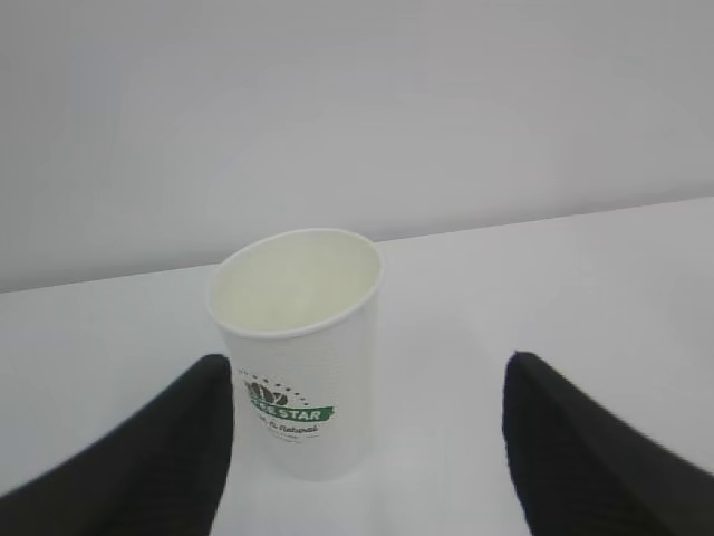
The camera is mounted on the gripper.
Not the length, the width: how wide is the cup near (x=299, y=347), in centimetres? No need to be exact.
7 cm
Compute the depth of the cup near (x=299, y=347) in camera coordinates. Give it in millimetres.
233 mm
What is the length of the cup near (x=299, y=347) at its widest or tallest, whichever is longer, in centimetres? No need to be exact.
13 cm
